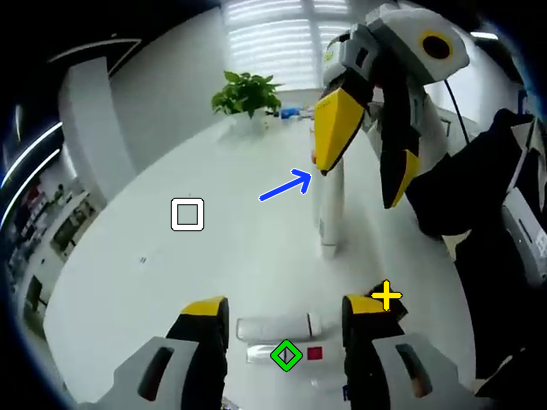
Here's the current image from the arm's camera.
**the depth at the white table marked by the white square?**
About 39.0 cm

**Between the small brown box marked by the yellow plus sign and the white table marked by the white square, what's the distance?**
About 42.7 cm

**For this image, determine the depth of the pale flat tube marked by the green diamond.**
About 14.0 cm

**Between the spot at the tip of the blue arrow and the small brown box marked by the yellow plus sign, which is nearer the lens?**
The small brown box marked by the yellow plus sign

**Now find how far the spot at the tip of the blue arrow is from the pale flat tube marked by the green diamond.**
About 39.3 cm

